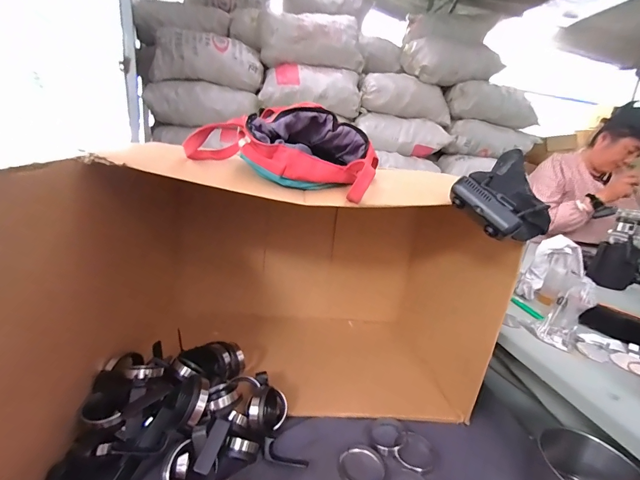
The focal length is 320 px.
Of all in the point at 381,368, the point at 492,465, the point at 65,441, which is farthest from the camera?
the point at 381,368

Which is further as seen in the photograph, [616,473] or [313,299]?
[313,299]

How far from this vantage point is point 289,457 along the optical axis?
0.52 metres

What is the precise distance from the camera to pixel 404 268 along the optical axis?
89.1cm

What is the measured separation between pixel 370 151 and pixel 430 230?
14.70 inches

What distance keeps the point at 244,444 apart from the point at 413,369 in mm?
503

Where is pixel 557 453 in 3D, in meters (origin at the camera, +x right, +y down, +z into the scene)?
(0.365, 0.328, 0.498)

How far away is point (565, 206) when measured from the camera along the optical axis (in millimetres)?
1320

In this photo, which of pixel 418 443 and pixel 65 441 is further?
pixel 418 443

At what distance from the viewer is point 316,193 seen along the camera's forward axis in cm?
52.0

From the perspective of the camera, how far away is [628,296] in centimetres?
93.0

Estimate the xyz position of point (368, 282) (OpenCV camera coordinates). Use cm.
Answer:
(13.7, 12.0, 91.8)

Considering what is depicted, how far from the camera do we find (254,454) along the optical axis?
1.605 feet

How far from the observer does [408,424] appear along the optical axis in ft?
1.96

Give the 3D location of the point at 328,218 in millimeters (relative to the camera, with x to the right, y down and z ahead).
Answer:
(23, -59, 879)

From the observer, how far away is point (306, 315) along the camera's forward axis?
3.047ft

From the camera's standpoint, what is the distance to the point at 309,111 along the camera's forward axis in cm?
54.3

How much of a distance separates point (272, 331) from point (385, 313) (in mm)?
320

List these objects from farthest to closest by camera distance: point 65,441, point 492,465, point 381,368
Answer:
1. point 381,368
2. point 492,465
3. point 65,441

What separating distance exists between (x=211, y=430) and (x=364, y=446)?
259 millimetres

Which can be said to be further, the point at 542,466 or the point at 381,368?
the point at 381,368

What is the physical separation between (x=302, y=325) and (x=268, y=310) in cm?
10.4

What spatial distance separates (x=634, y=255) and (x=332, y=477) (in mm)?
945
